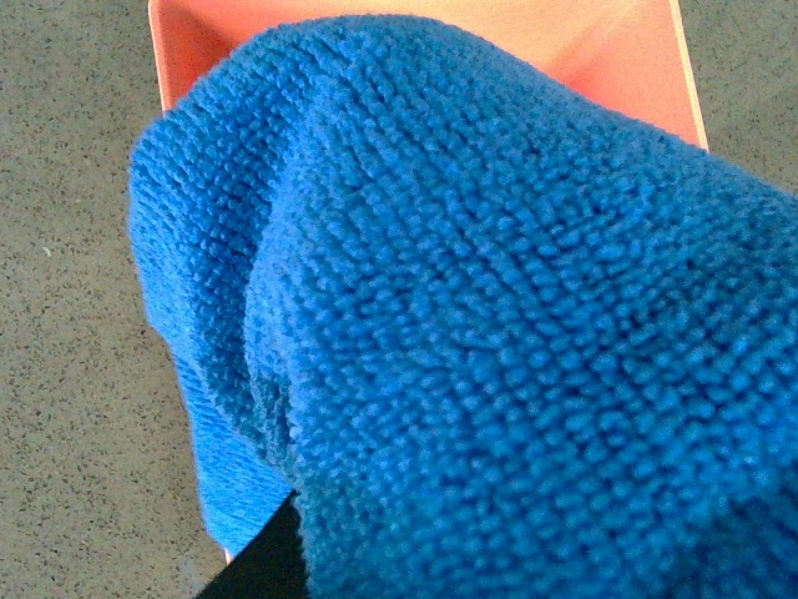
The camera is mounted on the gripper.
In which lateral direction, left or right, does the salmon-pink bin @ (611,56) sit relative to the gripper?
right
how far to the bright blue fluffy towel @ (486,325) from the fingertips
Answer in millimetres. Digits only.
43
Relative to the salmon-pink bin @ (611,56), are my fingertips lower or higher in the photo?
lower
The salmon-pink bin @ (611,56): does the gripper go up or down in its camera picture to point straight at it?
up
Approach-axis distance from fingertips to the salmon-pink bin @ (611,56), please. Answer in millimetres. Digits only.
236
